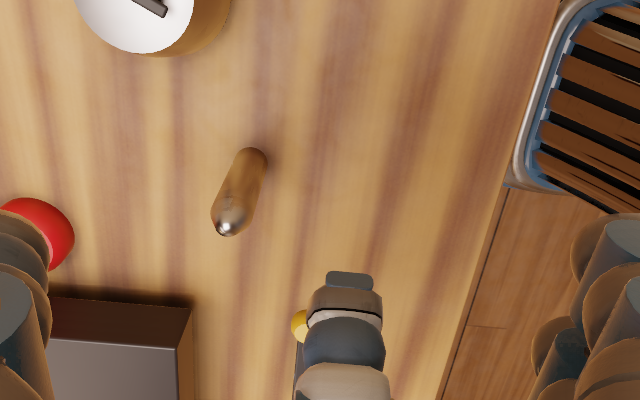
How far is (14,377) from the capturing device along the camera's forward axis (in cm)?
6.4

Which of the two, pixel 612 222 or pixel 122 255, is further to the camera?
pixel 122 255

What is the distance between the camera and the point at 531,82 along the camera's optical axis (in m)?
0.277

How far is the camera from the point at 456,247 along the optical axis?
330 mm

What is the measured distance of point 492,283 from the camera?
4.353 feet

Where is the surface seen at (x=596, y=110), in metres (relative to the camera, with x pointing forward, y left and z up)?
(0.736, -0.444, 0.144)

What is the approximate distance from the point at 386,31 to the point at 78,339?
10.65 inches

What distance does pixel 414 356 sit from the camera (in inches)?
14.89

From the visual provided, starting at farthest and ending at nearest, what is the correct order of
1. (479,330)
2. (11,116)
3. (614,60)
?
(479,330), (614,60), (11,116)

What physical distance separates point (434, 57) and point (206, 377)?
311 millimetres

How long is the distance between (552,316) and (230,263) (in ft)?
4.359

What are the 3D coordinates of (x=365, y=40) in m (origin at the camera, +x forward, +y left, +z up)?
(0.267, -0.026, 0.093)

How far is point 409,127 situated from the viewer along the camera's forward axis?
0.952 ft

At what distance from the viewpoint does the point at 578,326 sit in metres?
0.097

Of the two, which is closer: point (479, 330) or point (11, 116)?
point (11, 116)

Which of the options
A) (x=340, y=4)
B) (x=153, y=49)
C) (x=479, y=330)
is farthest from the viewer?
(x=479, y=330)

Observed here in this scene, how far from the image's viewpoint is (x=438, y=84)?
10.94 inches

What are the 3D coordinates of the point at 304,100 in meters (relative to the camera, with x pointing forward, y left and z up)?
(0.283, 0.010, 0.061)

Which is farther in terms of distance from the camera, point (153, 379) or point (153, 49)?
point (153, 379)

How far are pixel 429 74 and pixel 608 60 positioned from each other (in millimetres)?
636

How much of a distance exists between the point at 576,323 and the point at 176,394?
0.287 metres

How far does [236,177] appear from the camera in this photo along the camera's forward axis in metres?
0.254

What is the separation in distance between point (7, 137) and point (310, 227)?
8.09 inches
